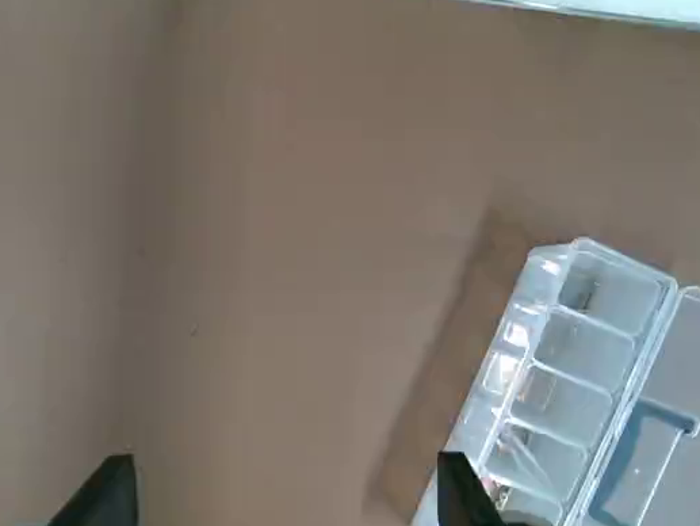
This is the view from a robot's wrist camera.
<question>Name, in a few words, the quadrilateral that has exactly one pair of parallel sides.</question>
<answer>A trapezoid (or trapezium)</answer>
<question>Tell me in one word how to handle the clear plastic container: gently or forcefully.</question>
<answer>Gently</answer>
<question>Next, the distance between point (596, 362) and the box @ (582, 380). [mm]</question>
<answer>30mm</answer>
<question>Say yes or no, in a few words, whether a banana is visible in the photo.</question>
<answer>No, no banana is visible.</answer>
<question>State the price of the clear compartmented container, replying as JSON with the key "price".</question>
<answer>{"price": "can't tell from the photo"}</answer>
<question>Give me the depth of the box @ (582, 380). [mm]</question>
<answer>517mm</answer>
